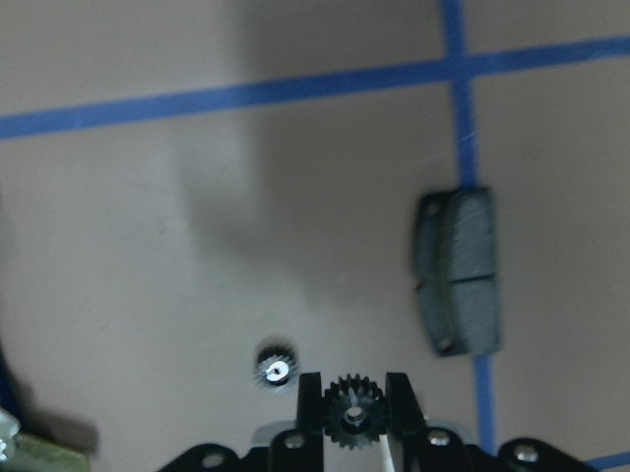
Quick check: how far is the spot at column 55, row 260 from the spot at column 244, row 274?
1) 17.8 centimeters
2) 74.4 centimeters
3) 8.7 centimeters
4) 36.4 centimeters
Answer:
3)
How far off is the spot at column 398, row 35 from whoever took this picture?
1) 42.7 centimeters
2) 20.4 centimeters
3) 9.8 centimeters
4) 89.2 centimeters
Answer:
2)
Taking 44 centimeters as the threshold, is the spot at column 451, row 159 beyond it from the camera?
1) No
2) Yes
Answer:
1)
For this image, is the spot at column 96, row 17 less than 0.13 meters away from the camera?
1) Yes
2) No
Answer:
2)
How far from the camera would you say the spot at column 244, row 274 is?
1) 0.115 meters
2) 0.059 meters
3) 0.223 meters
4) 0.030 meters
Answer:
3)
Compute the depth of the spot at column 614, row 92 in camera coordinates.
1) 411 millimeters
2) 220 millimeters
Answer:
2)
